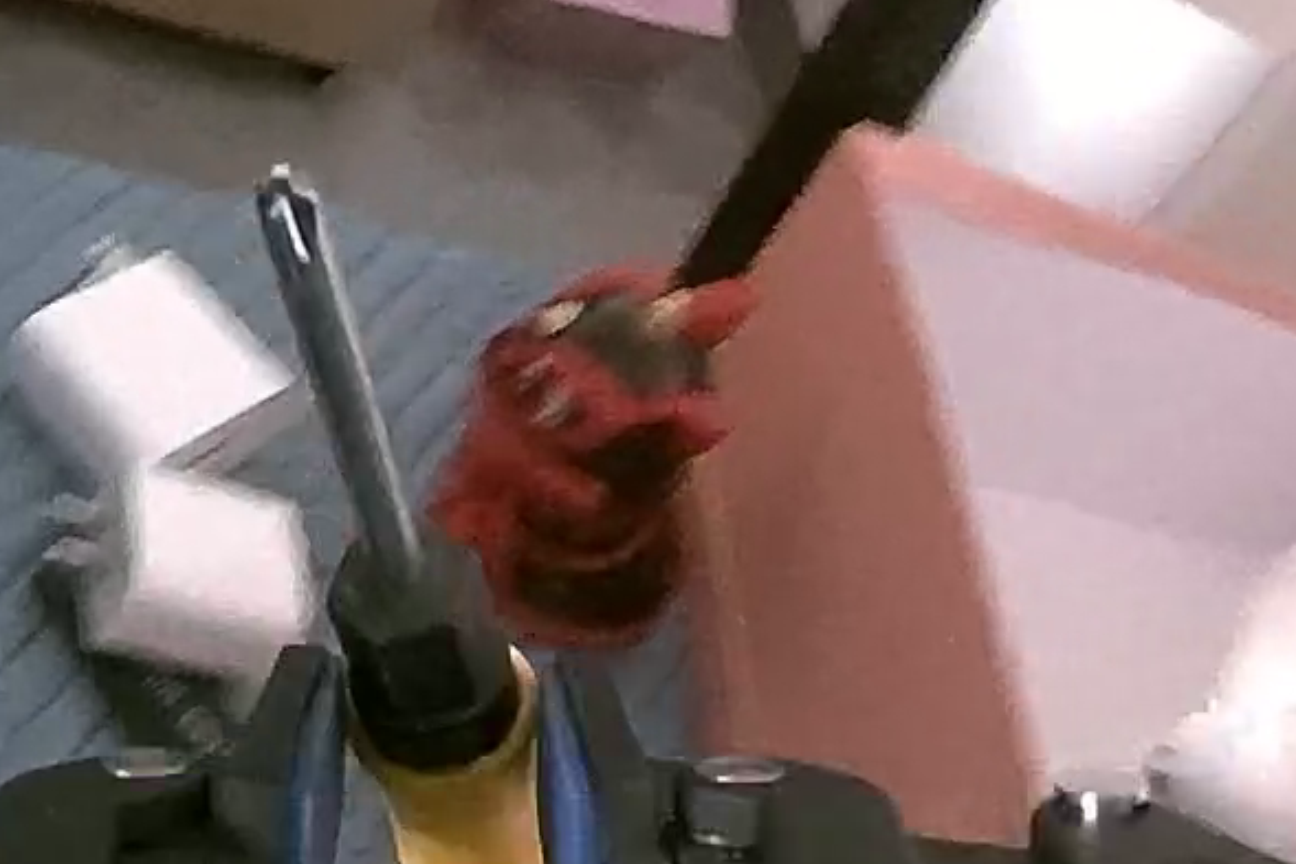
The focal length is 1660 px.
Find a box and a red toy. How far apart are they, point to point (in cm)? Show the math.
Box: at (890, 469), depth ≈ 37.6 cm
Red toy: at (581, 469), depth ≈ 39.4 cm
Difference across the image ≈ 7.1 cm
Depth difference = 39.4 - 37.6 = 1.8 cm
Total distance = sqrt(difference across the image^2 + depth difference^2) = sqrt(7.1^2 + 1.8^2) = 7.3 cm
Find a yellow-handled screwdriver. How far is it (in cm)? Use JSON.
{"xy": [427, 689], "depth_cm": 12.9}
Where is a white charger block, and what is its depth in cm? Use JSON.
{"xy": [152, 359], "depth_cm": 40.3}
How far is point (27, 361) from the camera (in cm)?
40.0
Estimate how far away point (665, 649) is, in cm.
43.2
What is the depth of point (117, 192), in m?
0.474
